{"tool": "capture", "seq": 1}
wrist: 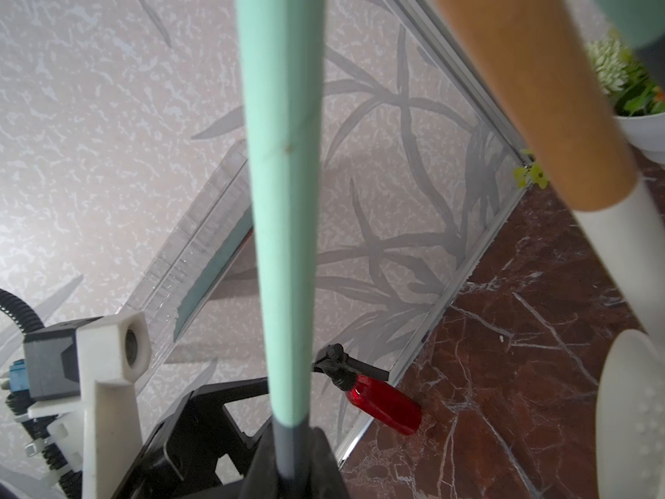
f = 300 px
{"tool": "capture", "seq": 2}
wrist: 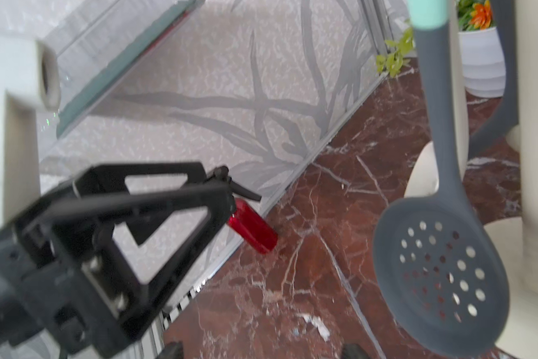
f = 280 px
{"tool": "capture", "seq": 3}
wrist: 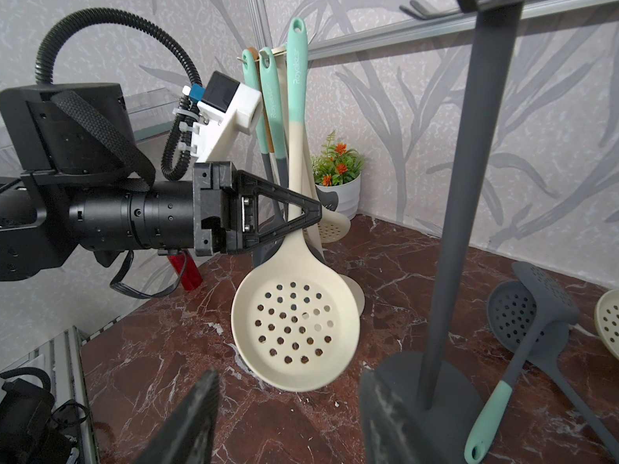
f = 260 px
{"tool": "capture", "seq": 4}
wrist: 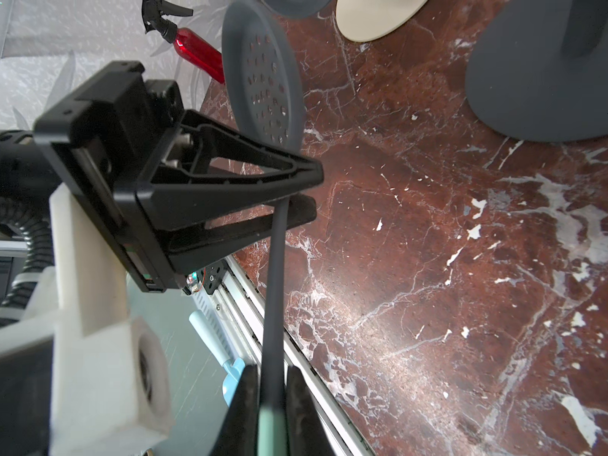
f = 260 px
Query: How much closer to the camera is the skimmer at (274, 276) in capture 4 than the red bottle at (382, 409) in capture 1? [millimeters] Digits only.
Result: 286
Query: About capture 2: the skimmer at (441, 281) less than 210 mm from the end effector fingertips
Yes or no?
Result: Yes.
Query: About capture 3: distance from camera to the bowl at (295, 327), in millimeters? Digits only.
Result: 214
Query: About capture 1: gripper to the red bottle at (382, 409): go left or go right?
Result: right
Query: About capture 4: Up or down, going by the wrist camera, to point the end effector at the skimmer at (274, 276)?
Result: up
